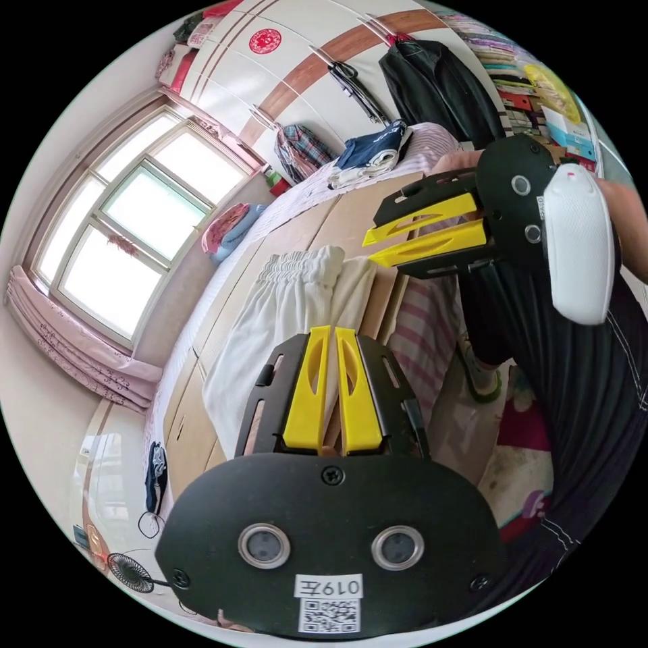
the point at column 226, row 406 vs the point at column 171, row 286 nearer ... the point at column 226, row 406
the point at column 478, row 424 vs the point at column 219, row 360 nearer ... the point at column 219, row 360
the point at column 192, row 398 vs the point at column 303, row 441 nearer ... the point at column 303, row 441
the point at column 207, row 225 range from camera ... 79.2 in
